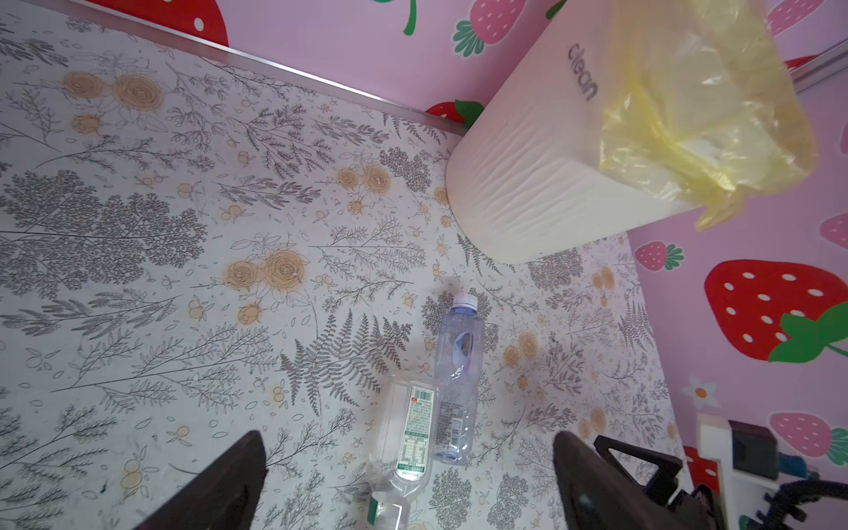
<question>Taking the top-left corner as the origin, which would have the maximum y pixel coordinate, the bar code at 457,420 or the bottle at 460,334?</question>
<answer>the bar code</answer>
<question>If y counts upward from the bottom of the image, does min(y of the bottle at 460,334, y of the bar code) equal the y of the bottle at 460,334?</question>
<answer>no</answer>
